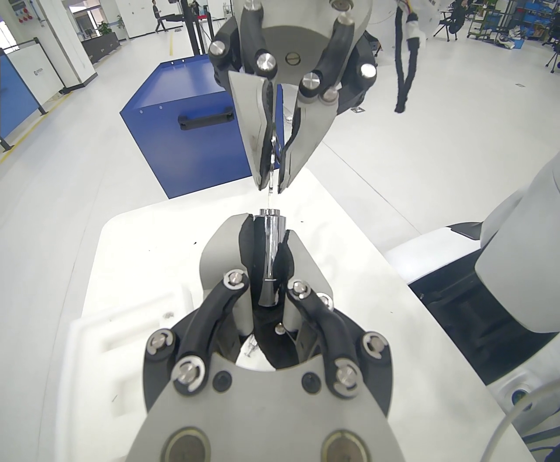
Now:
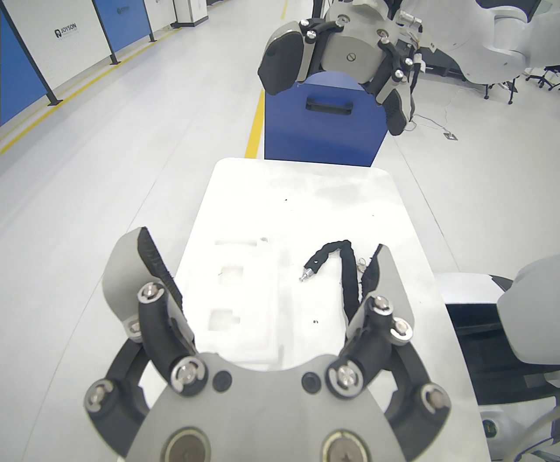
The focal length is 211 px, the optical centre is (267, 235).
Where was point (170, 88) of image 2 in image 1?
[71, 154]
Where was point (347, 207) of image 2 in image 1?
hidden
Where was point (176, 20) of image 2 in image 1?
[64, 85]
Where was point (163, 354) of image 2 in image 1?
on the gripper
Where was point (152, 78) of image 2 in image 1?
[50, 150]
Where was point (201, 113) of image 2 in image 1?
[110, 168]
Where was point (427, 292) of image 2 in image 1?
[392, 293]
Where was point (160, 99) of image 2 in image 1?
[63, 169]
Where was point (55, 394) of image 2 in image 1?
out of view
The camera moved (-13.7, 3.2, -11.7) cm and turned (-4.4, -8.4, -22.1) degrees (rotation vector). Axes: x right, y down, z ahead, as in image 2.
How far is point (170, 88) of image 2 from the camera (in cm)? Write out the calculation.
Same point in image 1: (71, 154)
Lens distortion: too large to triangulate
Estimated depth ≈ 250.5 cm
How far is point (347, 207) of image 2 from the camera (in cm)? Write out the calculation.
Same point in image 1: hidden, so can't triangulate
Estimated depth ≈ 60.7 cm
